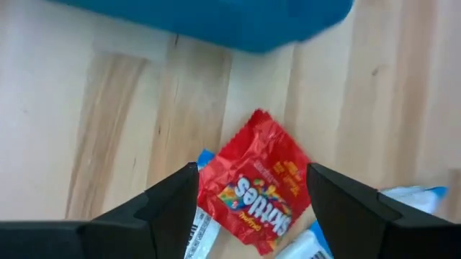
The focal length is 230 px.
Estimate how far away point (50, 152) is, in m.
0.136
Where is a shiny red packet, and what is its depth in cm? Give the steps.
Position in the image: (256, 183)
Edge pixels: (223, 227), (298, 146)
Apparent size = sqrt((298 - 223)^2 + (227 - 146)^2) = 110 px
Actual size ≈ 7.2 cm
Depth = focal length * actual size / apparent size = 230 * 7.2 / 110 = 15.1 cm
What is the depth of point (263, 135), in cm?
14.9
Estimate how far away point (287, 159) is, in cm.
15.5
